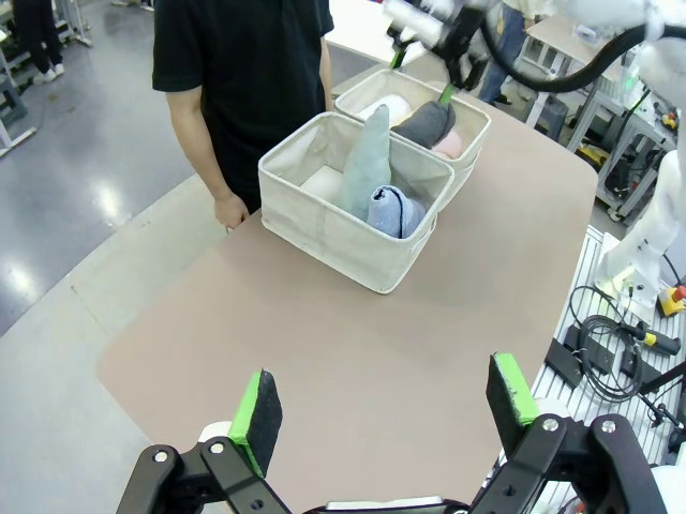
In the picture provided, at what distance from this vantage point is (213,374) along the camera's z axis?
544 millimetres

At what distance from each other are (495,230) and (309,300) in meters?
0.415

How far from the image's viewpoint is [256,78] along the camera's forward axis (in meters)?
0.710

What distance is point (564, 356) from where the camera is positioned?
2.483 ft

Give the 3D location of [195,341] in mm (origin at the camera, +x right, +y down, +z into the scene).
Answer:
(-230, 123, 571)

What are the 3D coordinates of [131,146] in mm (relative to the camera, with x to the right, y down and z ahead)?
(-1309, -721, 2090)

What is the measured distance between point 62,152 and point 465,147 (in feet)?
8.122

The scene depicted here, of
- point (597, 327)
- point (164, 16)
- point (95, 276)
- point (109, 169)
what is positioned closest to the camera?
point (164, 16)

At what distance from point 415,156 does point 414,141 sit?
0.160 feet

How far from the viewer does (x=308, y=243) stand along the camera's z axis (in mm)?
665

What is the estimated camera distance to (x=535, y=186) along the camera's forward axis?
86.1 centimetres

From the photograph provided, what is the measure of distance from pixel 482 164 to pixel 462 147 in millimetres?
78

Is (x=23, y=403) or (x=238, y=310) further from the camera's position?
(x=23, y=403)

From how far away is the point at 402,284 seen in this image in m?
0.668

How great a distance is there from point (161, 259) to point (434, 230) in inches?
52.75

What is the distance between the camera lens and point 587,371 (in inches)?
28.66

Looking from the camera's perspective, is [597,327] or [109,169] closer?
[597,327]

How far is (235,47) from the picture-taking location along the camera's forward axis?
0.635 metres

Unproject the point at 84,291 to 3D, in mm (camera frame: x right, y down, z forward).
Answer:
(-1175, 134, 1493)

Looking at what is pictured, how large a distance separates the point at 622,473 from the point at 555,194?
0.946 meters

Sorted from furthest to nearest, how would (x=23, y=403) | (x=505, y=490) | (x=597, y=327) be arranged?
(x=23, y=403) → (x=597, y=327) → (x=505, y=490)

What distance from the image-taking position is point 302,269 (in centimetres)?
66.5

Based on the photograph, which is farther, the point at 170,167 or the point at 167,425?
the point at 170,167
